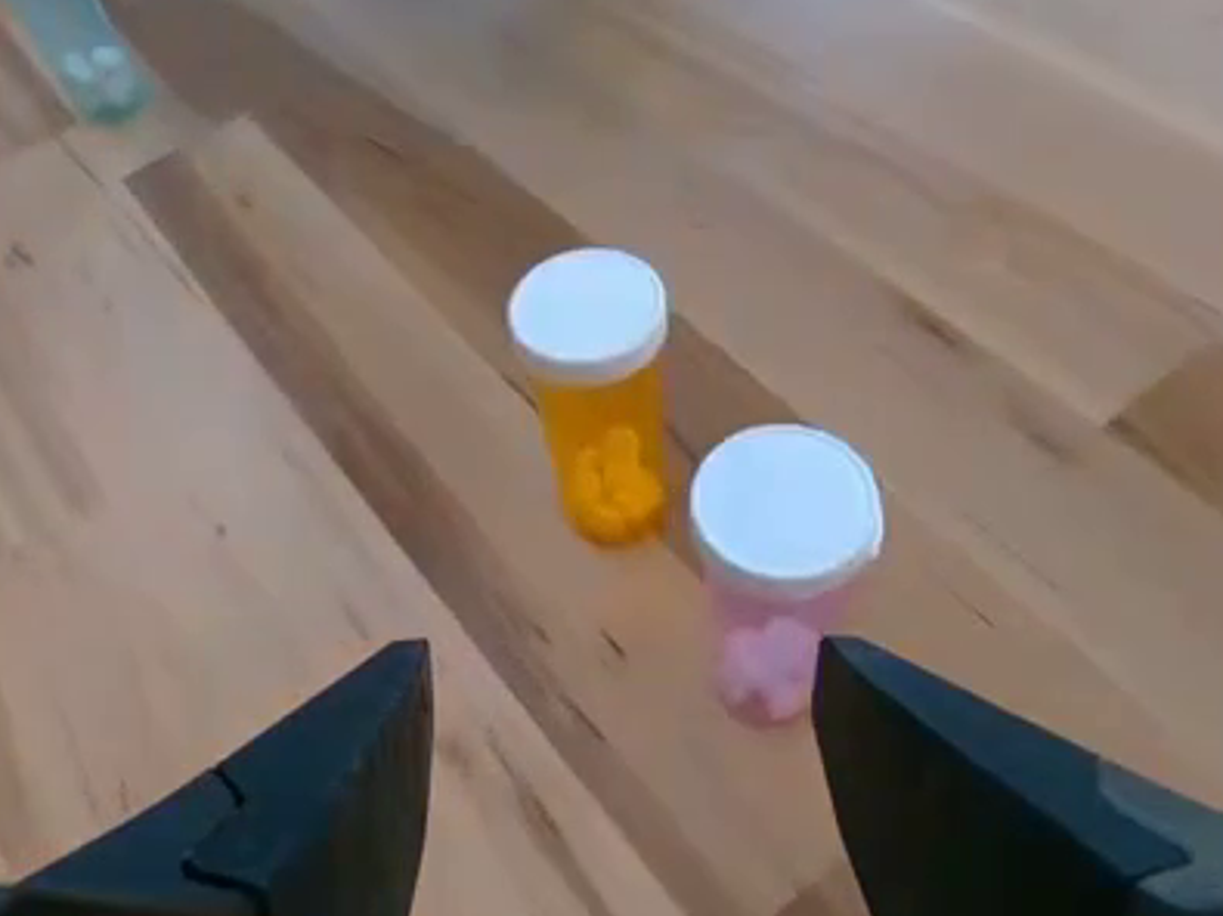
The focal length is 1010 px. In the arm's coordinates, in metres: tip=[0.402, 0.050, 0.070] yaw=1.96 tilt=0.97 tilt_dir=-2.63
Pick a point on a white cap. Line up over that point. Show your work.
White cap: pixel (583, 314)
Spot straight below the gripper: (692, 870)
Gap right in the image ≈ -0.007 m
Gap up in the image ≈ 0.073 m
Image right, in the arm's axes = (cos(yaw), sin(yaw)) = (cos(1.96), sin(1.96)) = (-0.379, 0.925)
Image up, in the arm's axes = (-sin(yaw), cos(yaw)) = (-0.925, -0.379)
Move = gap right × image right + gap up × image up = -0.007 × (-0.379, 0.925) + 0.073 × (-0.925, -0.379) = (-0.065, -0.034) m
Goal = tip + move = (0.402, 0.050) + (-0.065, -0.034) = (0.337, 0.016) m
Length of the move = √((-0.065)² + (-0.034)²) = 0.073 m
Lined up to begin with (within 0.02 m)? 0.073 ≥ 0.02, so no
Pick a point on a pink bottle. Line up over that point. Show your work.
Pink bottle: pixel (784, 487)
Spot straight below the gripper: (692, 870)
Gap right in the image ≈ 0.021 m
Gap up in the image ≈ 0.038 m
Image right, in the arm's axes = (cos(yaw), sin(yaw)) = (cos(1.96), sin(1.96)) = (-0.379, 0.925)
Image up, in the arm's axes = (-sin(yaw), cos(yaw)) = (-0.925, -0.379)
Move = gap right × image right + gap up × image up = 0.021 × (-0.379, 0.925) + 0.038 × (-0.925, -0.379) = (-0.043, 0.005) m
Goal = tip + move = (0.402, 0.050) + (-0.043, 0.005) = (0.359, 0.055) m
Length of the move = √((-0.043)² + 0.005²) = 0.043 m
Lined up to begin with (within 0.02 m)? 0.043 ≥ 0.02, so no
